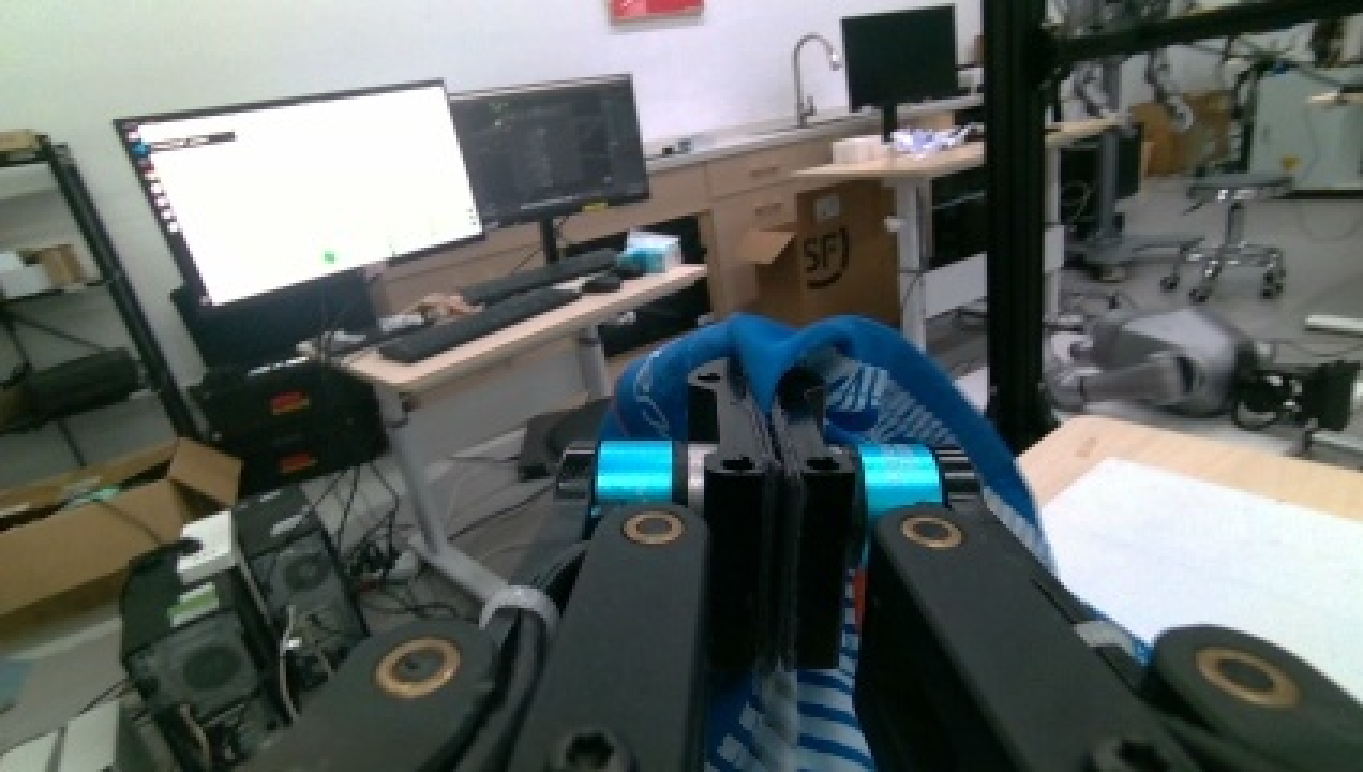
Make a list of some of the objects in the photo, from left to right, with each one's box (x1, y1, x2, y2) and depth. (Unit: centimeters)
- cardboard box: [0, 437, 241, 637], 180.1 cm
- cardboard box: [23, 244, 90, 286], 215.5 cm
- computer monitor: [113, 80, 482, 309], 133.0 cm
- black computer tower: [119, 544, 286, 772], 112.8 cm
- black computer tower: [231, 486, 370, 692], 137.5 cm
- black keyboard: [379, 286, 579, 363], 133.3 cm
- computer monitor: [450, 74, 649, 261], 171.4 cm
- black keyboard: [460, 248, 617, 306], 180.0 cm
- tissue box: [620, 228, 682, 273], 167.0 cm
- cardboard box: [736, 180, 900, 325], 256.3 cm
- computer monitor: [842, 6, 958, 138], 280.2 cm
- white paper sheet: [1042, 460, 1363, 701], 50.4 cm
- cardboard box: [1132, 90, 1234, 177], 468.5 cm
- black stool: [1160, 174, 1292, 302], 256.9 cm

